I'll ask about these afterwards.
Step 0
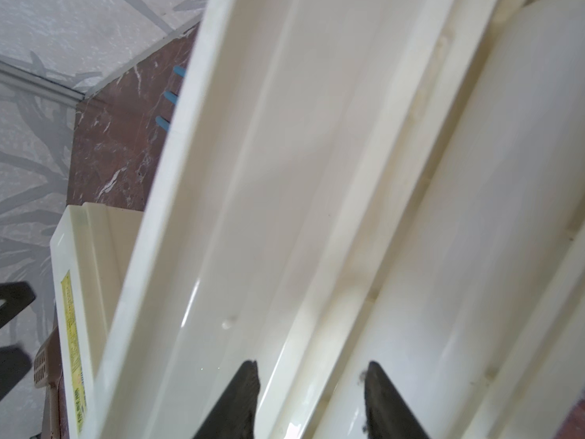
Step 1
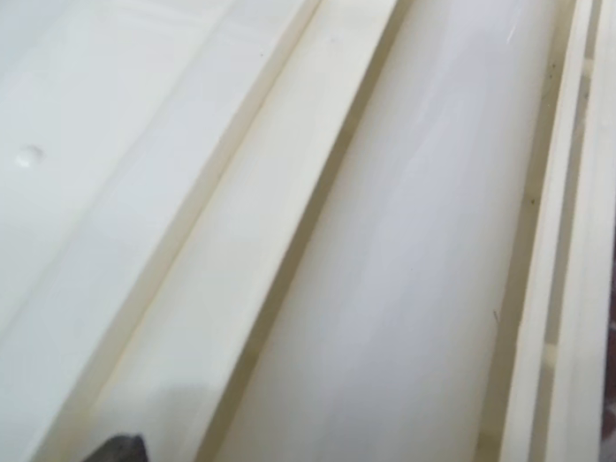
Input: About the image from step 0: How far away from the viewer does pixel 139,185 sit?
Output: 42.2 centimeters.
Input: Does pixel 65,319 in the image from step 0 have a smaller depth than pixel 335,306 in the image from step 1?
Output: No.
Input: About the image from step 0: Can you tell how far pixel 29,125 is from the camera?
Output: 61.6 centimeters.
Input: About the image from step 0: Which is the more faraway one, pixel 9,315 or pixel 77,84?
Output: Pixel 77,84.
